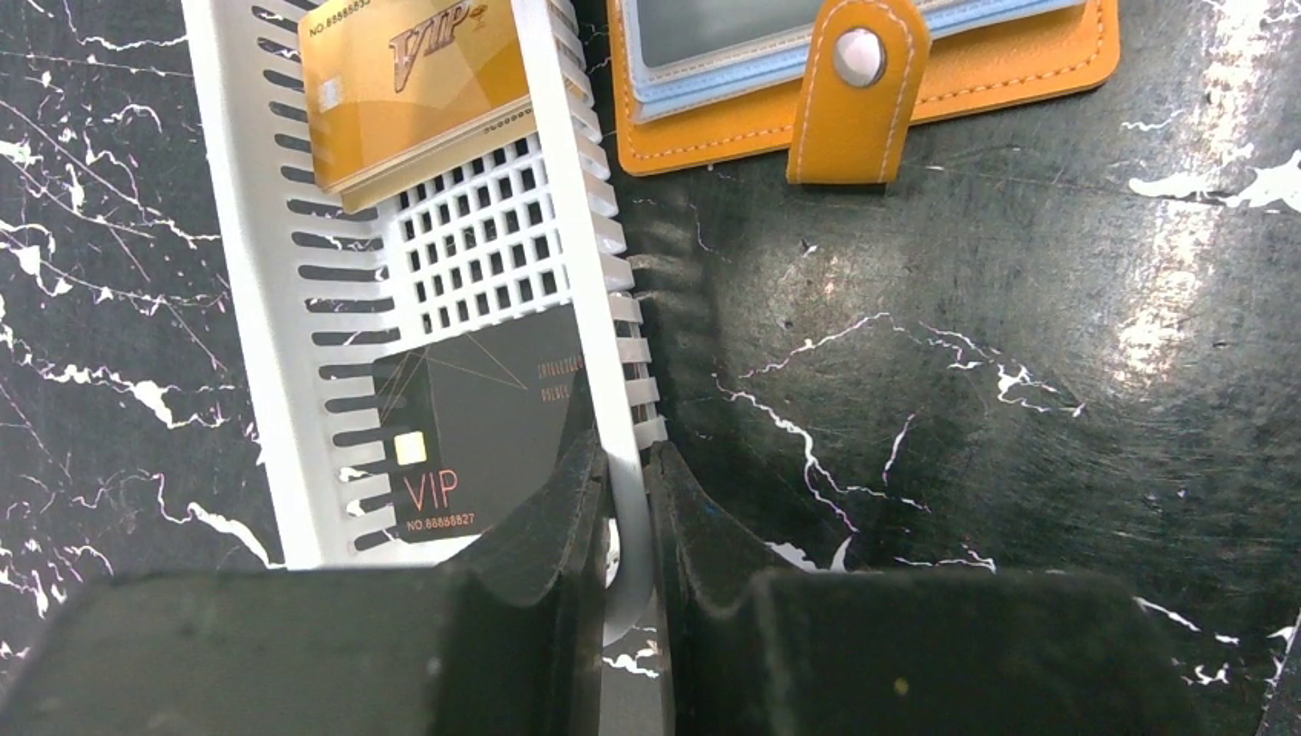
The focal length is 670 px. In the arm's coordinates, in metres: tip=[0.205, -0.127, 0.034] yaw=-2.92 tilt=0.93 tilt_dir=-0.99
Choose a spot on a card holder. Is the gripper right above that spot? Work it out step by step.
Card holder: at (1040, 57)
Where the gripper would land: (665, 441)
Offset right in the picture: about 0.081 m
Offset up in the picture: about 0.080 m
Picture right, in the arm's axes = (cos(yaw), sin(yaw)) = (cos(-2.92), sin(-2.92)) = (-0.976, -0.220)
Picture up, in the arm's axes = (-sin(yaw), cos(yaw)) = (0.220, -0.976)
Move = offset right * picture right + offset up * picture up = 0.081 * (-0.976, -0.220) + 0.080 * (0.220, -0.976) = (-0.061, -0.096) m
New position = tip + move = (0.205, -0.127) + (-0.061, -0.096) = (0.144, -0.223) m
Distance to move = sqrt((-0.061)^2 + (-0.096)^2) = 0.114 m
Lined up (within 0.02 m)? 0.114 >= 0.02, so no
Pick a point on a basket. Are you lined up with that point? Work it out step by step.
Basket: at (345, 295)
Where the gripper would land: (665, 441)
Offset right in the picture: about -0.098 m
Offset up in the picture: about 0.039 m
Picture right, in the arm's axes = (cos(yaw), sin(yaw)) = (cos(-2.92), sin(-2.92)) = (-0.976, -0.220)
Picture up, in the arm's axes = (-sin(yaw), cos(yaw)) = (0.220, -0.976)
Move = offset right * picture right + offset up * picture up = -0.098 * (-0.976, -0.220) + 0.039 * (0.220, -0.976) = (0.104, -0.017) m
New position = tip + move = (0.205, -0.127) + (0.104, -0.017) = (0.309, -0.144) m
Distance to move = sqrt(0.104^2 + (-0.017)^2) = 0.105 m
Lined up (within 0.02 m)? 0.105 >= 0.02, so no
